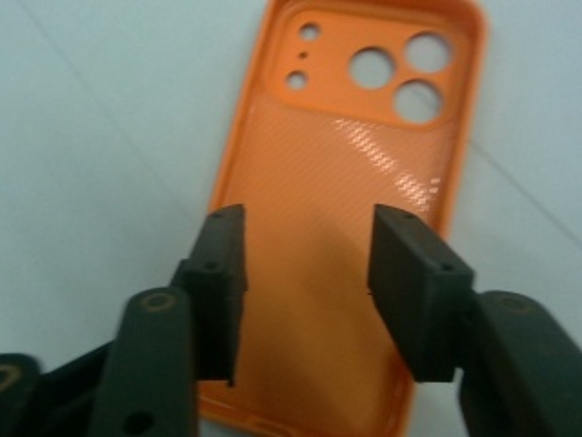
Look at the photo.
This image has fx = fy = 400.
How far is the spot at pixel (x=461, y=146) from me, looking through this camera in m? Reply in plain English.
0.135 metres, roughly.
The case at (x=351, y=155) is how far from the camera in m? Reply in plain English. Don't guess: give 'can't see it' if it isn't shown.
Close to 0.139 metres.
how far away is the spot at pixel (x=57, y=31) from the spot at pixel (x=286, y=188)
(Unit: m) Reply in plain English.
Looks like 0.121 metres.
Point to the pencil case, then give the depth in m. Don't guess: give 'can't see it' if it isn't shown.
can't see it
